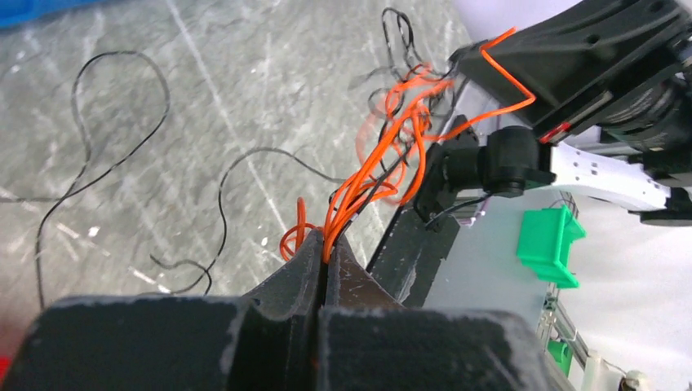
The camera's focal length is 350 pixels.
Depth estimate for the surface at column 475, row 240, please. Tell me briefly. I'd estimate 604 millimeters.
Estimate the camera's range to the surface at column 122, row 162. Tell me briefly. That's 277 millimeters.
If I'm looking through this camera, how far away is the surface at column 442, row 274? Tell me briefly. The camera is 540 millimeters from the surface at column 442, row 274.
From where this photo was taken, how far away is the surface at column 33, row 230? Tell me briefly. I'd estimate 242 millimeters.
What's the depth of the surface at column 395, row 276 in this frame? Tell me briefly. I'd say 474 millimeters.
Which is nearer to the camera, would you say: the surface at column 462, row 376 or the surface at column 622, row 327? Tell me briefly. The surface at column 462, row 376 is closer.
